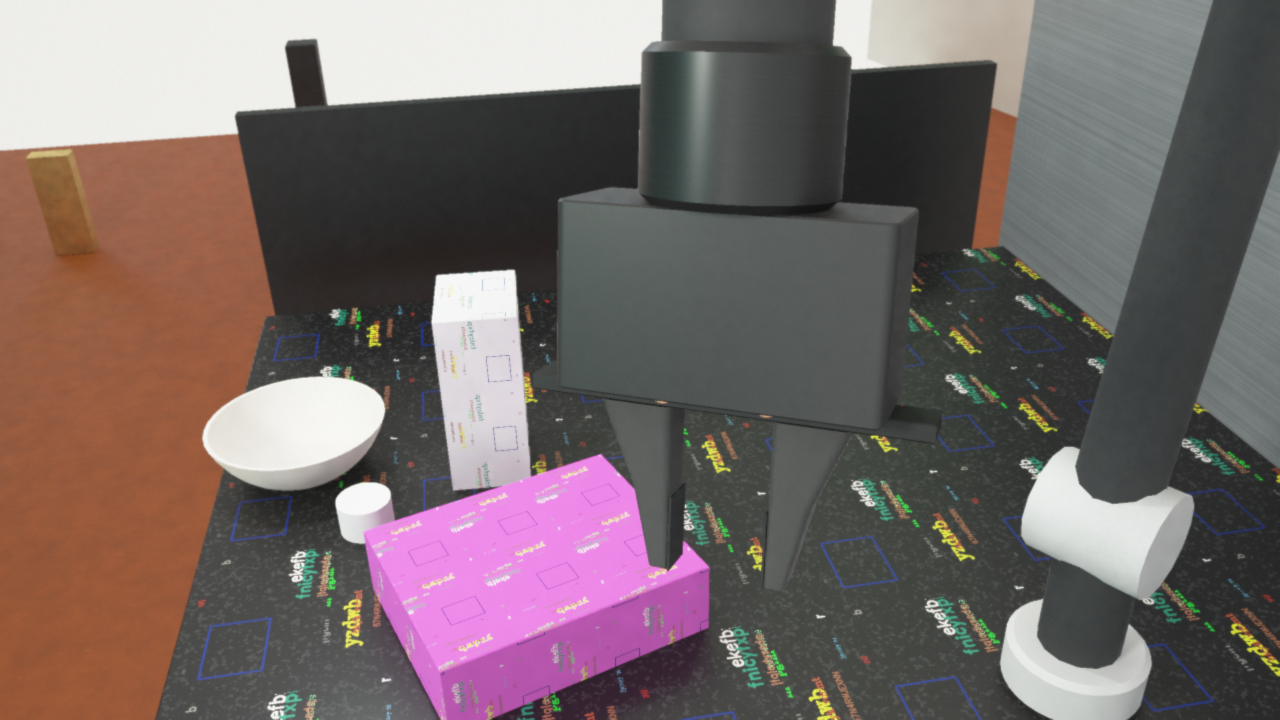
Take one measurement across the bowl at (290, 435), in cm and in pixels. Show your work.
Real size ≈ 14.5 cm
Edges: (207, 449), (381, 420)
Size in the image = sqrt((381 - 207)^2 + (449 - 420)^2) = 176 px
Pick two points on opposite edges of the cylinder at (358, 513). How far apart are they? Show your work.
Real size ≈ 4.2 cm
Edges: (338, 517), (392, 507)
Size in the image = sqrt((392 - 338)^2 + (517 - 507)^2) = 55 px
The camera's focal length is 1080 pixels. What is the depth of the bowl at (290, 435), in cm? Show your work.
Distance = focal length * real size / size in the image = 1080 * 14.5 / 176 = 89.0 cm
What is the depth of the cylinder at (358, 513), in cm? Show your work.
Distance = focal length * real size / size in the image = 1080 * 4.2 / 55 = 82.5 cm
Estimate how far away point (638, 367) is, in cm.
33.8
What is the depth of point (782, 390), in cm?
32.3
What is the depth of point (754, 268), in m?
0.317
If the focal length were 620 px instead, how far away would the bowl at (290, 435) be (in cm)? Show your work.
Distance = focal length * real size / size in the image = 620 * 14.5 / 176 = 51.1 cm
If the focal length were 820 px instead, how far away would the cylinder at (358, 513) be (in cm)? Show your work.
Distance = focal length * real size / size in the image = 820 * 4.2 / 55 = 62.6 cm
